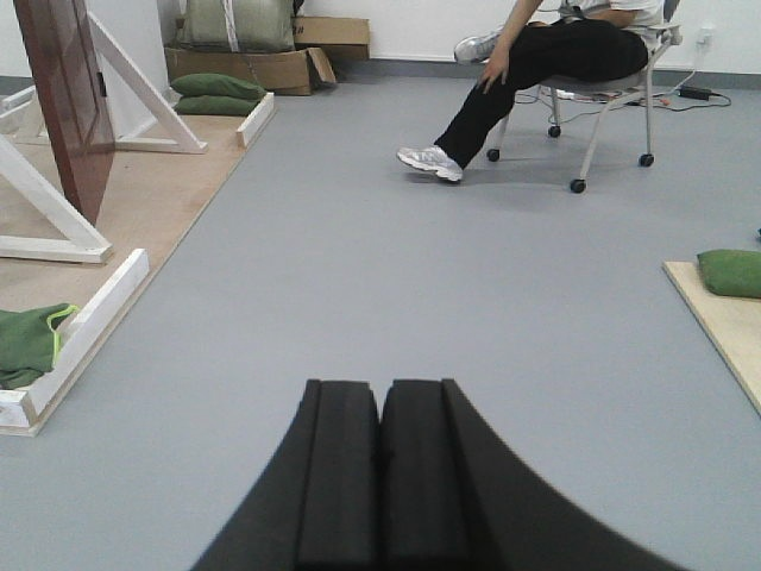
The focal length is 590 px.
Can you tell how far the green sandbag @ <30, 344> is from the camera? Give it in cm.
129.7 centimeters.
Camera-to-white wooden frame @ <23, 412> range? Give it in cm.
125.2 centimeters.
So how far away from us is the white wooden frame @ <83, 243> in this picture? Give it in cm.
186.3 centimeters.
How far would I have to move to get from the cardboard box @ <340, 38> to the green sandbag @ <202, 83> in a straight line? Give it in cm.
99.1 centimeters.
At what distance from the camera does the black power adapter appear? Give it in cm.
382.4 centimeters.
